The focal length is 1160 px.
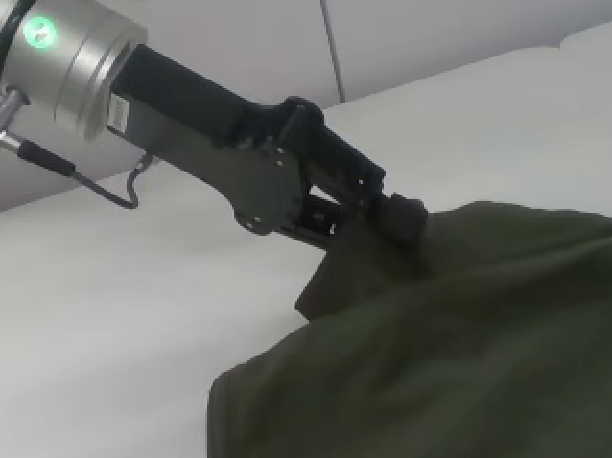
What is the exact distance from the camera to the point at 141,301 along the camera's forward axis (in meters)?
0.63

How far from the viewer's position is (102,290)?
65.2cm

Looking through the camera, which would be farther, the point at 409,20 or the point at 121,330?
the point at 409,20

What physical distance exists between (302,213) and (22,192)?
1.186ft

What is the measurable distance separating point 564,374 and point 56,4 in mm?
259

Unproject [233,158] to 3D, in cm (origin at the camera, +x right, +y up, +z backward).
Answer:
(-3.2, 3.1, -50.0)

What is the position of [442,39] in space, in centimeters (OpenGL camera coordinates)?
(10.4, 14.5, -88.8)

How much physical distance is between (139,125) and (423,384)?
6.48 inches

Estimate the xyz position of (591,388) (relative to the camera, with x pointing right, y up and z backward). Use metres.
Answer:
(0.112, -0.062, -0.460)

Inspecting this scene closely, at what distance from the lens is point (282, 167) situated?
0.50 metres

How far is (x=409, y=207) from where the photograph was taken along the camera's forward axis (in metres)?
0.56

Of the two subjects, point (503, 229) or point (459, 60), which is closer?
point (503, 229)

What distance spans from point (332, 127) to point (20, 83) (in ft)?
1.19

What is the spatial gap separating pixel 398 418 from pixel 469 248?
0.454 feet

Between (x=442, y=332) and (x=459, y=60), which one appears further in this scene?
(x=459, y=60)

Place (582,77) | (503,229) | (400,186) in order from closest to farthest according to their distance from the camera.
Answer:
1. (503,229)
2. (400,186)
3. (582,77)

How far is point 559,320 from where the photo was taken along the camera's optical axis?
1.655 feet

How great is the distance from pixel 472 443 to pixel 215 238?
276 millimetres

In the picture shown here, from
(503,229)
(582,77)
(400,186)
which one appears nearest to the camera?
(503,229)

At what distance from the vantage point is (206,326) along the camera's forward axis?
23.10 inches

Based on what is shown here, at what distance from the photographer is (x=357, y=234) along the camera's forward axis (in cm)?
54.4

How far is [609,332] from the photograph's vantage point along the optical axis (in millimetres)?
492

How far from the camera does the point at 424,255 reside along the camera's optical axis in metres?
0.58
